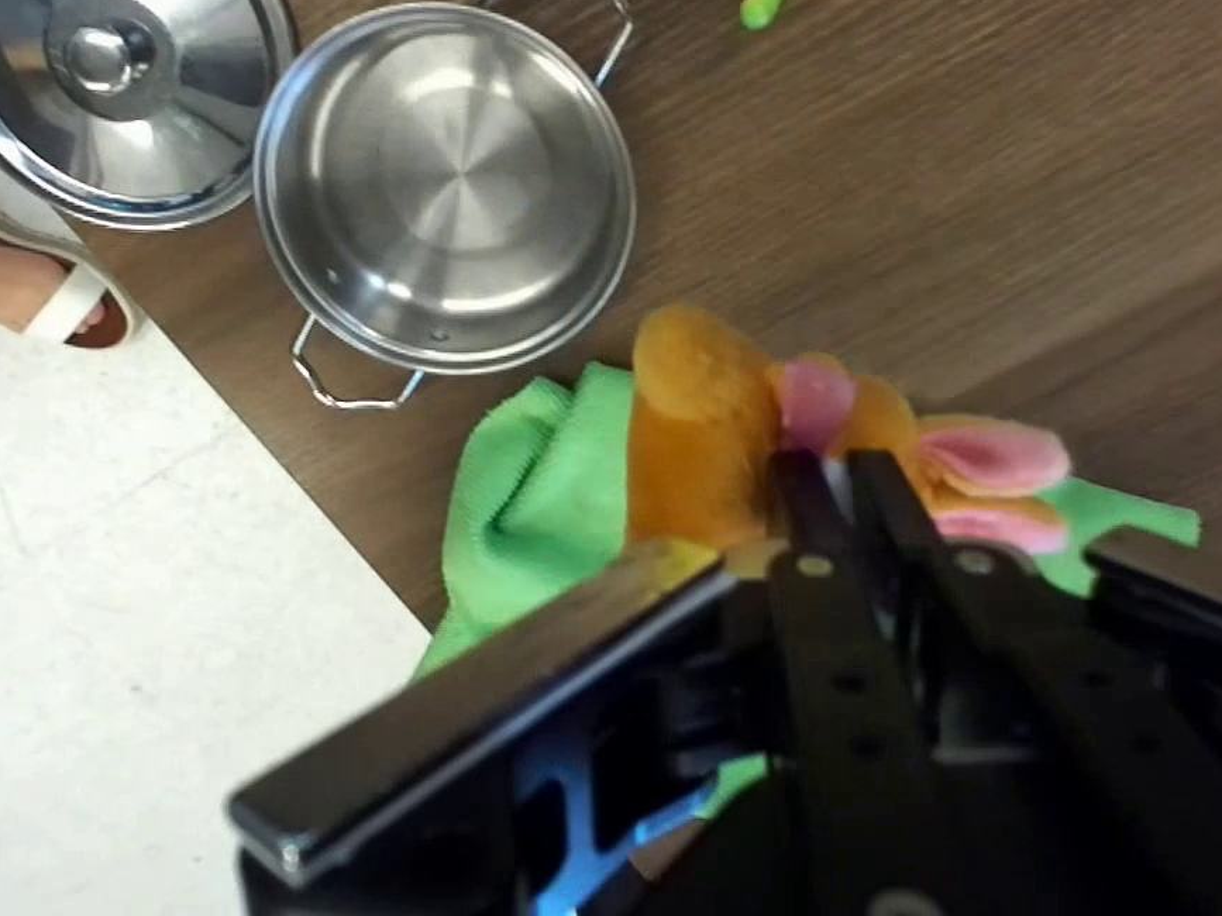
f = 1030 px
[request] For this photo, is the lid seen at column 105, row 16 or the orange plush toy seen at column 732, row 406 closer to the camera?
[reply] The orange plush toy, by the look of it.
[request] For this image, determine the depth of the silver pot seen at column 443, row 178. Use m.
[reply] Estimated at 0.299 m.
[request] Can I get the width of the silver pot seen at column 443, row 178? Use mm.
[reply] Around 100 mm across.
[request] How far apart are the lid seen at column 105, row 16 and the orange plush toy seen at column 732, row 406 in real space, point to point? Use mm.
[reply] Roughly 221 mm.
